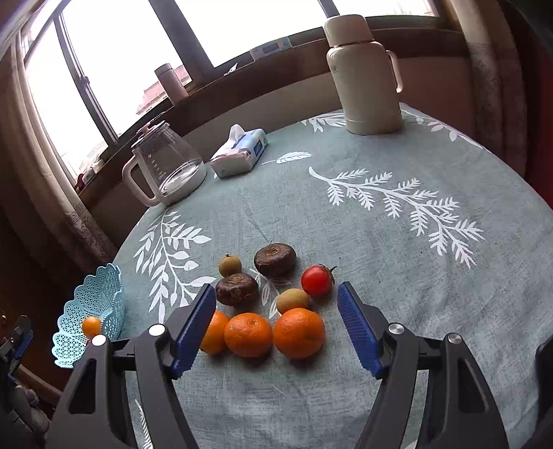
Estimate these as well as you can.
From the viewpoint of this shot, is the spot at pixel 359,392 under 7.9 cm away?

nope

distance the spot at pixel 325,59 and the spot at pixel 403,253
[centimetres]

63.3 cm

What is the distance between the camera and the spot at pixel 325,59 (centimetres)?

51.3 cm

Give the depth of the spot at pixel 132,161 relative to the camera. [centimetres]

41.1 cm

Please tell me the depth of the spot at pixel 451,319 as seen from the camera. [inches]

4.5 in

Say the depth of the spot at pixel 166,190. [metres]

0.498 m

